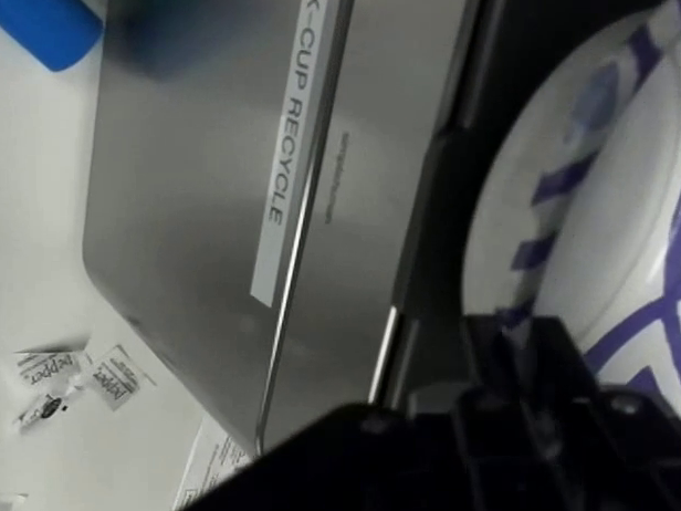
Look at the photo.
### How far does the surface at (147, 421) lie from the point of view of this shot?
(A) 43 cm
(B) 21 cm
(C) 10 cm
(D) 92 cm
A

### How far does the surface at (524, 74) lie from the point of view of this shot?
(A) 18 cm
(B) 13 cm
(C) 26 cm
A

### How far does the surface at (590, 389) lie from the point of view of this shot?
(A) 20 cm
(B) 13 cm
B

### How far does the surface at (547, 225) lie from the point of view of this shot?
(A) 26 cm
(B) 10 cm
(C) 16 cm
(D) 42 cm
C

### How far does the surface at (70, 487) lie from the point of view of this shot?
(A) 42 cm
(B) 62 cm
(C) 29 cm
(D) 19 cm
A

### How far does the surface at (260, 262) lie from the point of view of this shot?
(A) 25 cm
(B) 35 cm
A

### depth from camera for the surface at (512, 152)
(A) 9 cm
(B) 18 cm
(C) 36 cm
B

